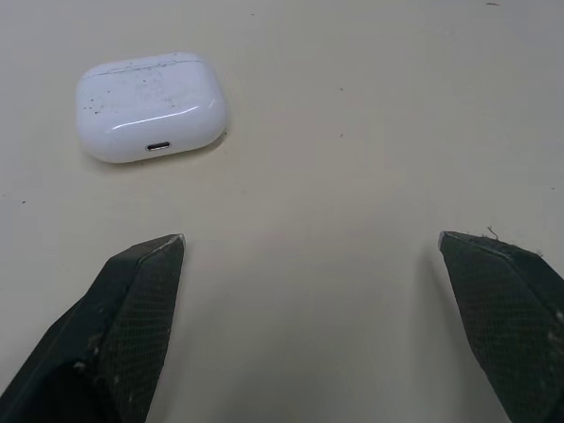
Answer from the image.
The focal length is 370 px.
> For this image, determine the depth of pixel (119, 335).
0.063 metres
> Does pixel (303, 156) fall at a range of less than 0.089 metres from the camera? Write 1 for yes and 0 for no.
0
